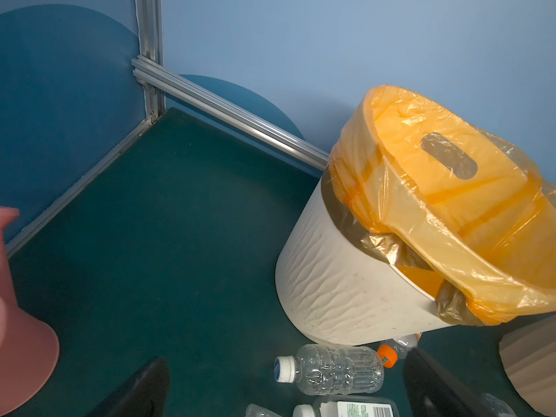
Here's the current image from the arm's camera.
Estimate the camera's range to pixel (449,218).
34.8 centimetres.
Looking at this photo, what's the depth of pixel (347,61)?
44.3 centimetres.
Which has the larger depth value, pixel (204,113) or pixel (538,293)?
Pixel (204,113).
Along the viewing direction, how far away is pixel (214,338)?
32.9 centimetres.
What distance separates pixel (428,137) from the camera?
33.8 centimetres.
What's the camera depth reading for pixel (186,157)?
50.4 centimetres.
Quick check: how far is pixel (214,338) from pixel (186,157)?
34.1 centimetres.
